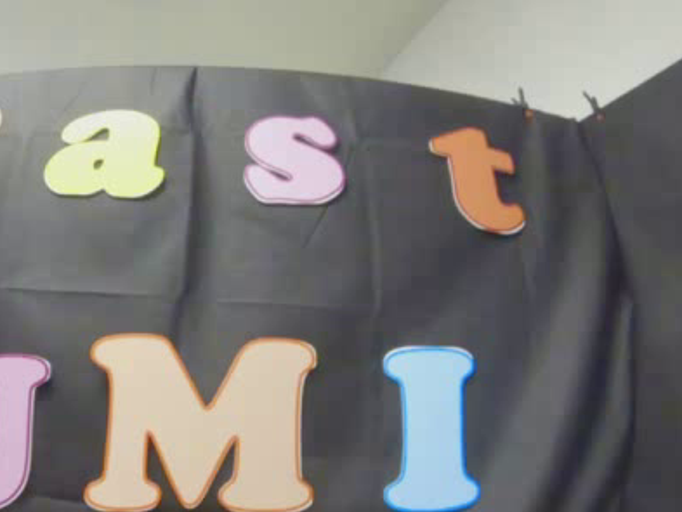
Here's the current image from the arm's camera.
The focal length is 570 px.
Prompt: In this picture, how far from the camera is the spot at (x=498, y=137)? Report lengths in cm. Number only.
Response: 132.0

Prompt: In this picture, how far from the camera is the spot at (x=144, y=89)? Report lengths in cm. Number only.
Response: 117.8

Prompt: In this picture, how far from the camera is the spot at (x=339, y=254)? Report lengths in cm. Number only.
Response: 104.5

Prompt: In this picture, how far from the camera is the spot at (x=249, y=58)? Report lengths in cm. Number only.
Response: 298.6

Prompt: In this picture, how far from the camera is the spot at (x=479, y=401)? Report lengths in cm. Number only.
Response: 95.2

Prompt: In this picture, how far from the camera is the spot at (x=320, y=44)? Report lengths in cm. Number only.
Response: 302.6

